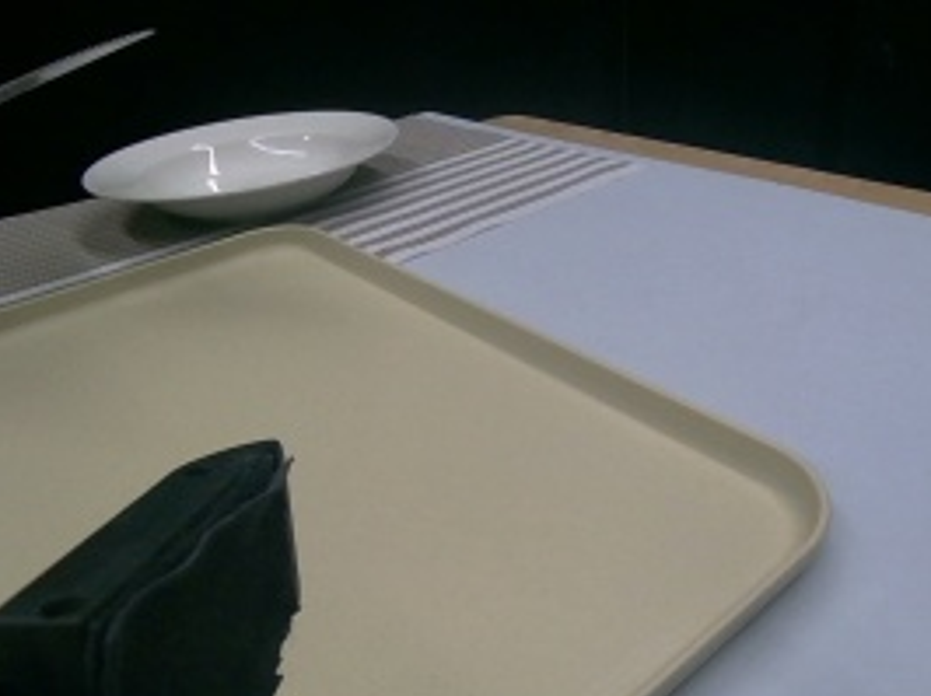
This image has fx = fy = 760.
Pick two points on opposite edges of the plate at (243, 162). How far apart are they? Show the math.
True size ≈ 19.1 cm
Edges: (95, 197), (395, 143)
Size in pixels = √((395 − 95)² + (197 − 143)²) = 305 px
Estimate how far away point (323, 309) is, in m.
0.376
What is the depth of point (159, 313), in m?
0.383
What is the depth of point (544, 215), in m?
0.474
